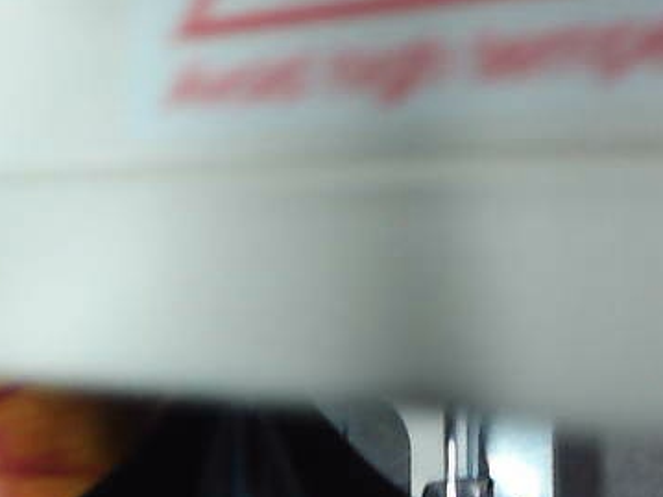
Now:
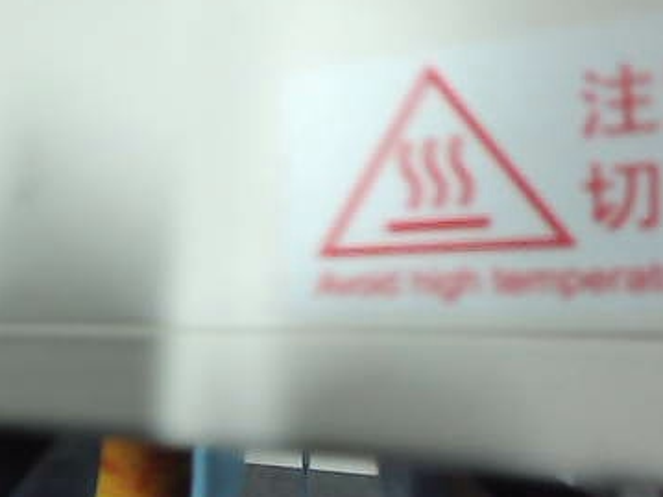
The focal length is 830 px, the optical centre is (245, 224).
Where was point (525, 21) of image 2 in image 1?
out of view
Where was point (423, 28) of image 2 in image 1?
out of view
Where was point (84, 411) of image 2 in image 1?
moved
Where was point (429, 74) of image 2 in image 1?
out of view
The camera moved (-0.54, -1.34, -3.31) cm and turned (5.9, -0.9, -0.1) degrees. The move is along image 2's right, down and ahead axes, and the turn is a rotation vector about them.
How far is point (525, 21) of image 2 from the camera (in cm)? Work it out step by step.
In image 1: out of view, so can't triangulate
Depth by eye ≈ 6.8 cm
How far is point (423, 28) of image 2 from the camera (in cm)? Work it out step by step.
In image 1: out of view, so can't triangulate
Depth by eye ≈ 7.1 cm
